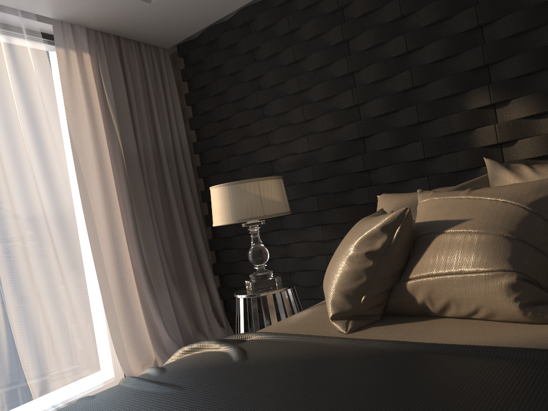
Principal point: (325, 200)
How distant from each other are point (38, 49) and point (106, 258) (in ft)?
4.59

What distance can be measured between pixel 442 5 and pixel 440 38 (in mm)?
161

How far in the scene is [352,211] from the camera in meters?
2.93

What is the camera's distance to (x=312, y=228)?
3153 millimetres

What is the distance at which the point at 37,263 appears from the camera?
2799 millimetres

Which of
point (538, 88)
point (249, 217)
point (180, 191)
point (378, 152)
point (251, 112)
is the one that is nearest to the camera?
point (538, 88)

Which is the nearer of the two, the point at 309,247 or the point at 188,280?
the point at 309,247

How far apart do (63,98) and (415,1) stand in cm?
228

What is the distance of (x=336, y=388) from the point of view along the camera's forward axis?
106cm

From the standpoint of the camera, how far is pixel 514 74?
2.27 metres

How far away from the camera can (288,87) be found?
3.16 m

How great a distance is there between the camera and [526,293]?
1.31 metres

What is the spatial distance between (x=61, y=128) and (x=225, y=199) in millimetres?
1322

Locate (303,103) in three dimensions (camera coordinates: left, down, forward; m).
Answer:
(0.15, -0.65, 3.13)

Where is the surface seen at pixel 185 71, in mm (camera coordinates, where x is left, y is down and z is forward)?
(1125, -1042, 3792)

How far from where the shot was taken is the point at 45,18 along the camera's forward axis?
3102mm

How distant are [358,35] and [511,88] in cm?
98

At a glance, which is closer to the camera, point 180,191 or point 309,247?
point 309,247

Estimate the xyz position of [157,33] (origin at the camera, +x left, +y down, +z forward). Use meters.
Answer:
(1.26, -1.26, 3.54)

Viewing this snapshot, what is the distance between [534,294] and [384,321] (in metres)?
0.50

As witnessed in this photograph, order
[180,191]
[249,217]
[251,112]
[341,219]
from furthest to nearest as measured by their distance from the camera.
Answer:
[180,191]
[251,112]
[341,219]
[249,217]

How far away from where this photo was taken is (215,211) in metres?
2.66

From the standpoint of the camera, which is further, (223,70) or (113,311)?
(223,70)
